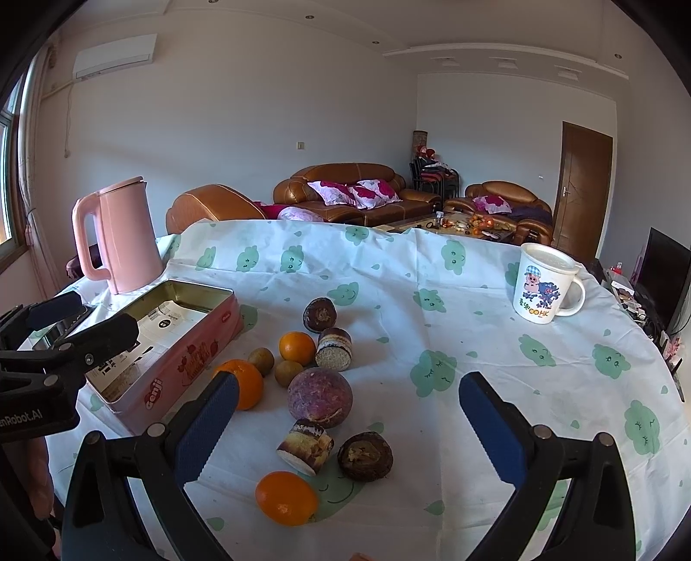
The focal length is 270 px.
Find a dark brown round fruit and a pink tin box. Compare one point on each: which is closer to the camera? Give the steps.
Dark brown round fruit: pixel (320, 312), depth ≈ 30.3 cm
Pink tin box: pixel (147, 400), depth ≈ 16.8 cm
Compare the depths: 16.8 < 30.3
Answer: pink tin box
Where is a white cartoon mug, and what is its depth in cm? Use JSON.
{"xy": [548, 271], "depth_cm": 27.6}
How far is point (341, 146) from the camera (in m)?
3.04
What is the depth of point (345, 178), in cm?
291.0
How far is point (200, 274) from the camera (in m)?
0.44
